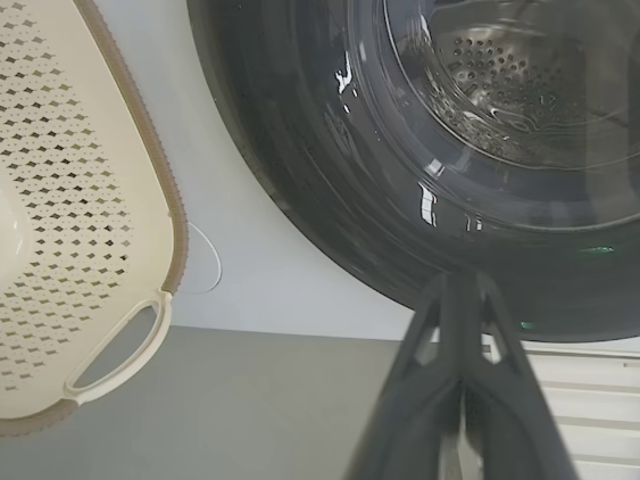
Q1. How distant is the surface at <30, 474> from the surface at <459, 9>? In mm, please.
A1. Around 495 millimetres, point to point.

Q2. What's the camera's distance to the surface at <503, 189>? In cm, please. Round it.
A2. I'd estimate 42 centimetres.

